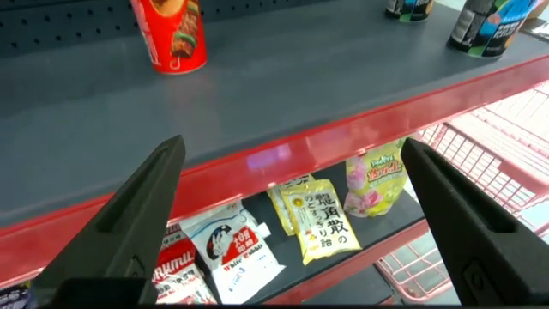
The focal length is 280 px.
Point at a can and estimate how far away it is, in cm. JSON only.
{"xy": [168, 17], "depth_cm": 28.4}
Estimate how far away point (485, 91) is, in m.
0.327
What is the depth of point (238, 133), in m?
0.248
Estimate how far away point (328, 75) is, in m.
0.314
